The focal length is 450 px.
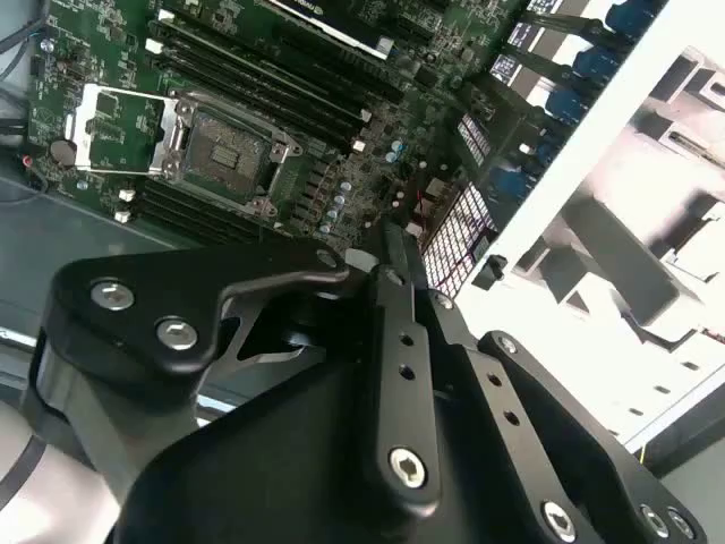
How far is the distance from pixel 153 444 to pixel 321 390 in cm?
2.8

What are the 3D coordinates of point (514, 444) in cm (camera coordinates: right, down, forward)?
(2.6, 3.0, 7.5)

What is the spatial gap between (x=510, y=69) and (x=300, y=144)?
15.7 cm

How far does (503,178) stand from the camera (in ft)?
0.73

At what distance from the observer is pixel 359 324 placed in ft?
0.35

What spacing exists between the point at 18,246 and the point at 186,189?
12.0 cm

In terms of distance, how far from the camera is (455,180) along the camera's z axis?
32.4 cm

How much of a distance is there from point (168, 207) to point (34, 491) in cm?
26.7

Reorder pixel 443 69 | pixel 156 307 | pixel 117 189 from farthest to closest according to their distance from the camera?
pixel 117 189 → pixel 443 69 → pixel 156 307

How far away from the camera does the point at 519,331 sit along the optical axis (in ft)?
1.46

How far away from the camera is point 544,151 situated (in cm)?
21.3

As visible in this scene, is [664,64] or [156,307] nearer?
[156,307]

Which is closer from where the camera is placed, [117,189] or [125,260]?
[125,260]

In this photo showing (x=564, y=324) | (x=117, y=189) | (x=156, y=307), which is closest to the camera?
(x=156, y=307)

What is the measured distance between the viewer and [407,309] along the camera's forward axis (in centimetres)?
10.6

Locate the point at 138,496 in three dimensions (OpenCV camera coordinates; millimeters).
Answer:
(-26, 27, 52)

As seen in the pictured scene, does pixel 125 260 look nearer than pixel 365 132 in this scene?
Yes

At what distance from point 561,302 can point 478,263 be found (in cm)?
19.7

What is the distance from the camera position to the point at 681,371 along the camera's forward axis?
0.47 m

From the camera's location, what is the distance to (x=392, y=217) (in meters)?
0.36

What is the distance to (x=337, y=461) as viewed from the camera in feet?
0.22

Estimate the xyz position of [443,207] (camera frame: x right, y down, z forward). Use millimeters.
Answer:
(61, -46, 333)

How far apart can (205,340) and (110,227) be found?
34.5 cm
